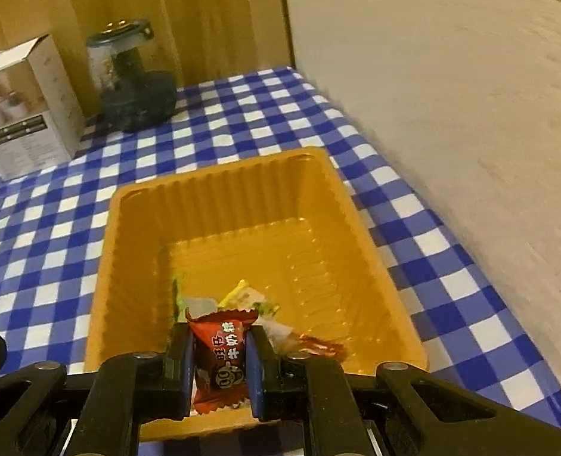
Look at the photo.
the red-wrapped candy seen at 223,362 depth from viewpoint - 5 inches.
camera range to the surface at 165,367 - 4 inches.
camera range to the surface at 360,282 - 13 inches.
the surface at 142,152 distance from viewpoint - 24 inches.
the surface at 418,206 rearward offset from the surface at 385,292 - 6 inches.
the surface at 158,410 observed depth - 3 inches.
Distance (the red-wrapped candy seen at 223,362, the surface at 158,410) - 2 inches.
camera range to the surface at 513,154 - 12 inches.
